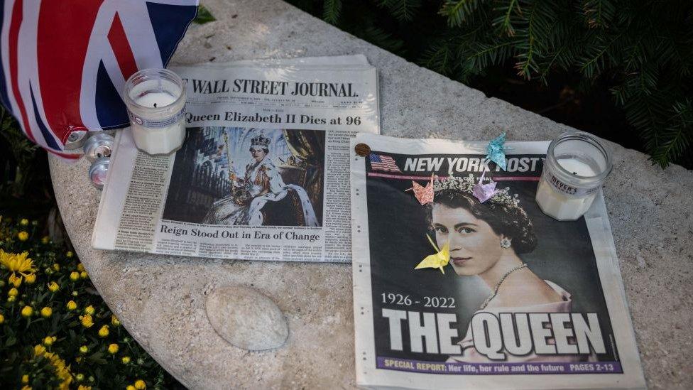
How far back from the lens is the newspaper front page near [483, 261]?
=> About 0.983m
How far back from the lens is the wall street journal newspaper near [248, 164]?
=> About 1.058m
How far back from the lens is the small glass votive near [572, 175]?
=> About 0.954m
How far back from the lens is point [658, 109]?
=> About 1.077m
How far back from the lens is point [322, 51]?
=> About 1.163m
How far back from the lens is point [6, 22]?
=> About 0.917m
